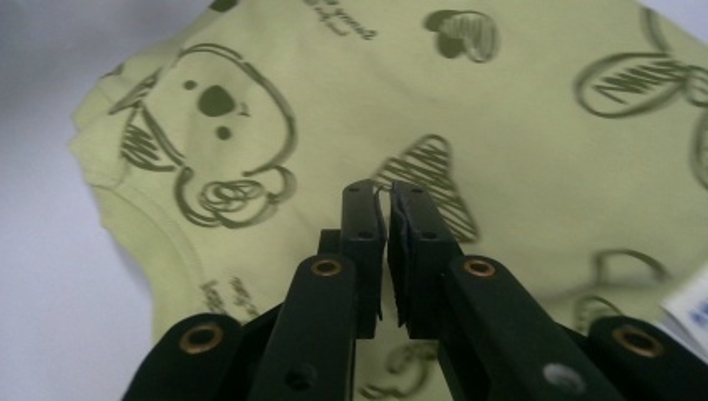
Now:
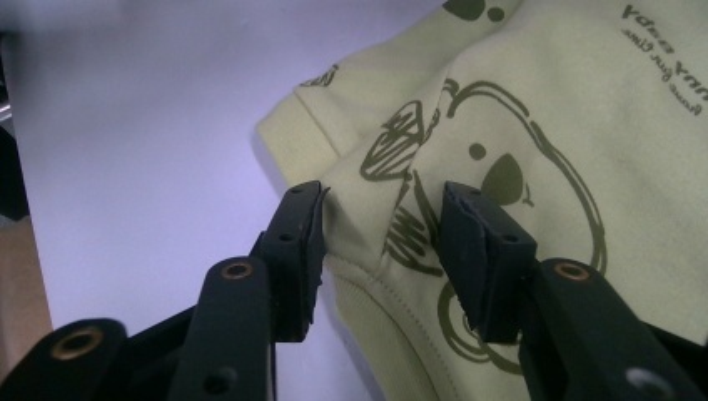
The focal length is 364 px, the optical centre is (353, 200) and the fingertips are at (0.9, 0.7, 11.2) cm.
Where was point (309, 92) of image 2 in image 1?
[106, 81]
